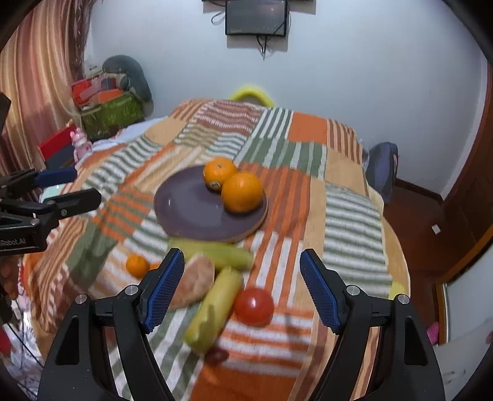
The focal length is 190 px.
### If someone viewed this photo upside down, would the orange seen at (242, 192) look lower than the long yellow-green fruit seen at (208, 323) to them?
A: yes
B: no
A

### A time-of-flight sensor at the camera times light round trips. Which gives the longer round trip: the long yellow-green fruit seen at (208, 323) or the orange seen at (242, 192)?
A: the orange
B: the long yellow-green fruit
A

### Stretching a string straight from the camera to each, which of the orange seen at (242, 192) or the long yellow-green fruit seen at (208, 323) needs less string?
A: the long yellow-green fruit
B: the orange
A

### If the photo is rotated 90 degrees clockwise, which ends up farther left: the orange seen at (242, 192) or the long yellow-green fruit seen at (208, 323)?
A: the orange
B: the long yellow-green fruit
B

